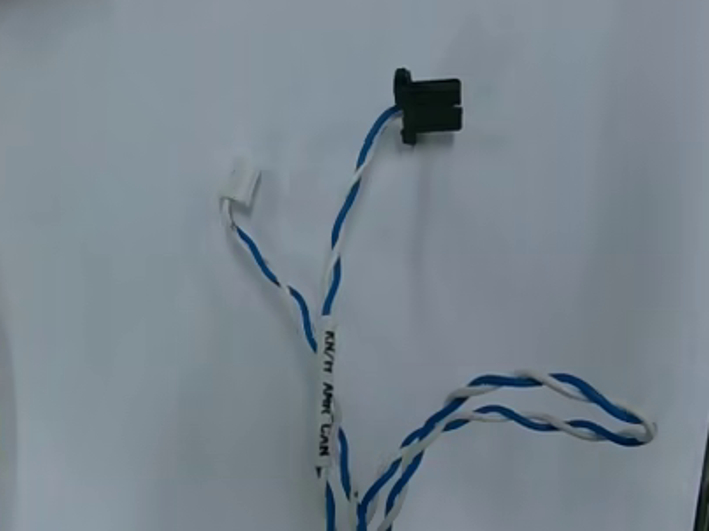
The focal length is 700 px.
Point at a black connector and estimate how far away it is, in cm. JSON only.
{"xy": [427, 102], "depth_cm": 11.4}
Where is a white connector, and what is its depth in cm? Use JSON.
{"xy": [241, 181], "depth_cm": 12.4}
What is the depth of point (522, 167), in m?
0.118
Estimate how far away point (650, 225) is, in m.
0.118
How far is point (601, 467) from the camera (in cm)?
12.6
